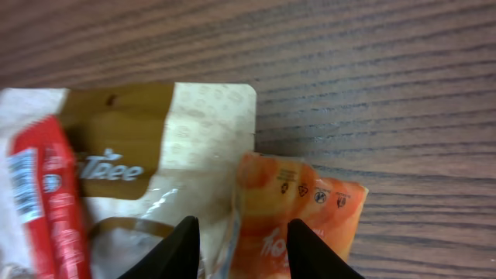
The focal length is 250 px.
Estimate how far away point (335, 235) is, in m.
0.10
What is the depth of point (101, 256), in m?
0.11
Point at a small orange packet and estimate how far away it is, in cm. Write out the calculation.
Pixel: (284, 193)
Opposite edges: (241, 215), (357, 225)
Apparent size = √((357 - 241)² + (225 - 215)²) = 116 px
Actual size ≈ 4.7 cm
Depth = focal length · actual size / apparent size = 250 · 4.7 / 116 = 10.1 cm
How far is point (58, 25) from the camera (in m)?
0.15
